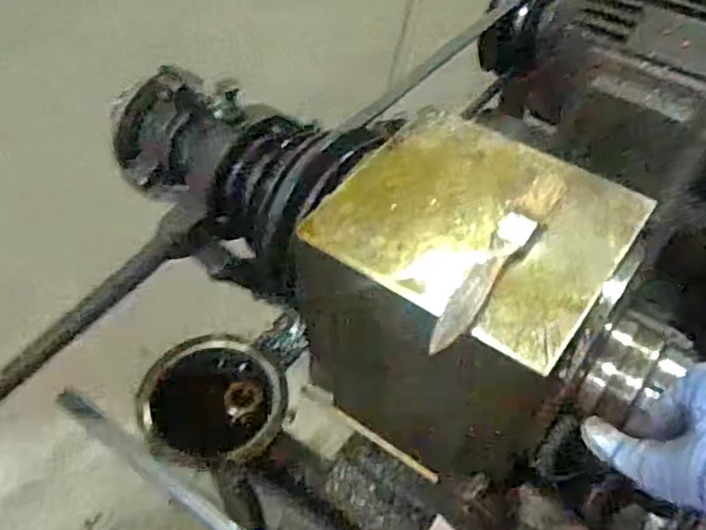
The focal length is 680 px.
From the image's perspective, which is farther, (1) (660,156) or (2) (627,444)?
(1) (660,156)

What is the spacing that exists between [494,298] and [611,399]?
0.10 meters

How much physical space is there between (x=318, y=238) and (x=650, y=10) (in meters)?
0.41

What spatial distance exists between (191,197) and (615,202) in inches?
12.14

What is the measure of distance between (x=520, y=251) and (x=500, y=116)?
406 mm

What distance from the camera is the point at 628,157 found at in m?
0.61

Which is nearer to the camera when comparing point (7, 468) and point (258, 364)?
point (258, 364)

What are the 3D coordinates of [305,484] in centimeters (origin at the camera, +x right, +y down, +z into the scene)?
(-4.4, 20.2, 62.2)

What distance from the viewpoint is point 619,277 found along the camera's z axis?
1.289 ft

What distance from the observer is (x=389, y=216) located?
1.369ft

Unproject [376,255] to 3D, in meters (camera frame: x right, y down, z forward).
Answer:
(0.014, -0.005, 0.400)

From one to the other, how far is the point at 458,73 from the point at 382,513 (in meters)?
0.62

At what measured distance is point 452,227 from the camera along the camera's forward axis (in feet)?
1.37

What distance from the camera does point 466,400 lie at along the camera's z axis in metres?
0.57

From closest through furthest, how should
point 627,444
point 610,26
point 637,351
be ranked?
point 627,444 < point 637,351 < point 610,26

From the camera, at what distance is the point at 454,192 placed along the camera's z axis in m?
0.43

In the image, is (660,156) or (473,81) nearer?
(660,156)

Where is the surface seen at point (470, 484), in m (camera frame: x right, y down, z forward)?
(0.097, 0.182, 0.560)

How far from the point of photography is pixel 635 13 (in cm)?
61.2

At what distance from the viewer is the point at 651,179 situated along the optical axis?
0.61 metres

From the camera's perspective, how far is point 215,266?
21.10 inches

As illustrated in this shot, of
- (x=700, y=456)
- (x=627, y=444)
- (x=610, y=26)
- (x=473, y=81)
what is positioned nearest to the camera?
(x=700, y=456)

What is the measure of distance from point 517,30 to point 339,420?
0.45 m
